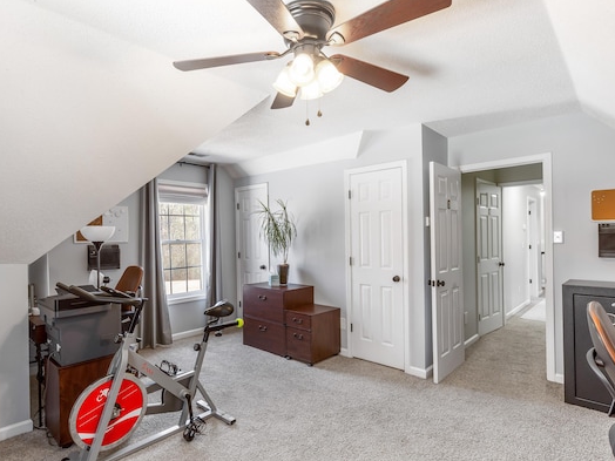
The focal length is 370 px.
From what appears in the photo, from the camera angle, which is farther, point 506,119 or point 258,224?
point 258,224

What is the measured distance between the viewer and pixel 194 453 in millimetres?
2192

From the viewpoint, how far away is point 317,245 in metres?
4.30

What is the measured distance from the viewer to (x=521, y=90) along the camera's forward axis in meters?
2.65

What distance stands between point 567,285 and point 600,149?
1.14 metres

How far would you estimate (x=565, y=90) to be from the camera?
2.66m

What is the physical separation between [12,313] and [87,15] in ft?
6.71

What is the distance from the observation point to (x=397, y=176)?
3.57 m

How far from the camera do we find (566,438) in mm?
2406

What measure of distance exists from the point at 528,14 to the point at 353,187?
7.56ft

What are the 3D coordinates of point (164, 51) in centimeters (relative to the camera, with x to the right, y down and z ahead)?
(-76, -95, 191)

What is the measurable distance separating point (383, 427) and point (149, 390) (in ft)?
5.22

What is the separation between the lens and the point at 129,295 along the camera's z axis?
2294 millimetres

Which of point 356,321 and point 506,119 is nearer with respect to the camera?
point 506,119

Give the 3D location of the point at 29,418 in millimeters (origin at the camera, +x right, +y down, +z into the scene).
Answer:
(-1957, 1324, 2452)

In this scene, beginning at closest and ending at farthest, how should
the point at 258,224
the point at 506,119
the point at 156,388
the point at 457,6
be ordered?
1. the point at 457,6
2. the point at 156,388
3. the point at 506,119
4. the point at 258,224

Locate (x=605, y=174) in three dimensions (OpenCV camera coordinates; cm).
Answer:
(235, -44, 305)

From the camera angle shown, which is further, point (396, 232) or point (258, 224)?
point (258, 224)

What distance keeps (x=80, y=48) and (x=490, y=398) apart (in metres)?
3.58

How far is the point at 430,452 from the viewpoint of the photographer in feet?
7.34

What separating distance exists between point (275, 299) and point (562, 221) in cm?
275

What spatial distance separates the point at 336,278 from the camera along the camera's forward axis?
4133 mm

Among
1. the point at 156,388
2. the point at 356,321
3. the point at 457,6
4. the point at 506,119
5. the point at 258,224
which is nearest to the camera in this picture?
the point at 457,6
